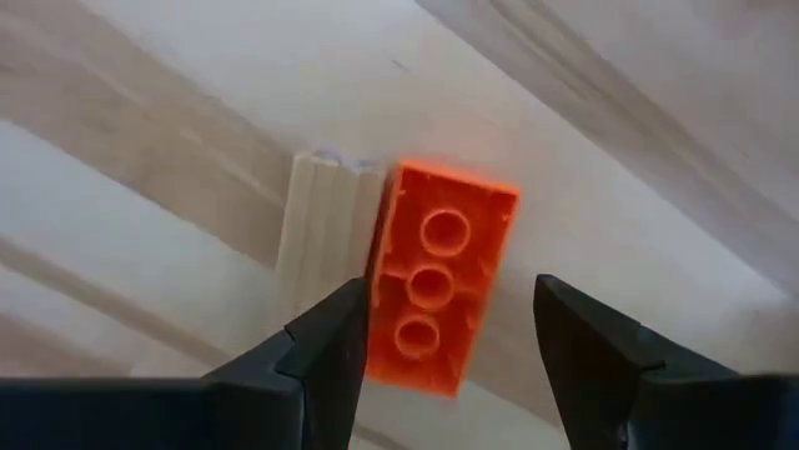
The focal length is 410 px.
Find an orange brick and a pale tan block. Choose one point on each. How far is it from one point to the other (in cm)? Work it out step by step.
Orange brick: pixel (436, 294), depth: about 12.5 cm
Pale tan block: pixel (322, 231), depth: about 12.6 cm
Offset across the image: about 4.0 cm
Depth offset = 12.6 - 12.5 = 0.1 cm
Straight-line distance = sqrt(offset across the image^2 + depth offset^2) = sqrt(4.0^2 + 0.1^2) = 4.0 cm
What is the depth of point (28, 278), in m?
0.137
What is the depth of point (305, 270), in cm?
13.1
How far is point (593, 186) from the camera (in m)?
0.135
